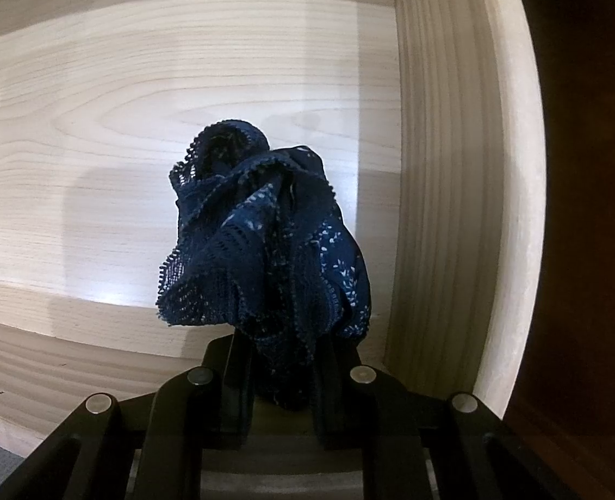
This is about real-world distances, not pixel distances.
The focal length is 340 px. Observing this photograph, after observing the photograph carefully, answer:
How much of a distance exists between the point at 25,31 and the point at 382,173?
0.25 m

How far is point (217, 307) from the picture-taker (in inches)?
3.26

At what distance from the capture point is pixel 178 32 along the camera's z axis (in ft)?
0.48

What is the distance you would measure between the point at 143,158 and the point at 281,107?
7.8 centimetres

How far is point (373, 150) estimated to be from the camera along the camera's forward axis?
6.93 inches

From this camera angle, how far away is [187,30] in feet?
0.48

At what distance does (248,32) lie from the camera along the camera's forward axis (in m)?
0.15

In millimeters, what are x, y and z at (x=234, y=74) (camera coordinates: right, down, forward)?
(-37, -93, 157)

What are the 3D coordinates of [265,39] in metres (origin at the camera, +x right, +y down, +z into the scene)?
(-0.021, -0.114, 0.156)

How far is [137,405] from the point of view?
7.1 centimetres

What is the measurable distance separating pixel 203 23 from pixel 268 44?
0.131ft

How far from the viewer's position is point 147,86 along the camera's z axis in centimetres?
14.9

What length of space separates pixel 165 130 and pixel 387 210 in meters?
0.13

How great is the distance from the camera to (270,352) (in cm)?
9.0

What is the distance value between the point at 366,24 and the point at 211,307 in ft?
0.59

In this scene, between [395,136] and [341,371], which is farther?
[395,136]

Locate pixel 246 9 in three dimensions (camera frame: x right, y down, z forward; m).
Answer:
(-0.032, -0.135, 0.151)

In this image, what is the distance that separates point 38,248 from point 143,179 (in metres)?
0.08

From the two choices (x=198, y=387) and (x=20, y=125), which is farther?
(x=20, y=125)

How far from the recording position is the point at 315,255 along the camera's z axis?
0.277 ft

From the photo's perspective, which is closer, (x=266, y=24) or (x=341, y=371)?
(x=341, y=371)
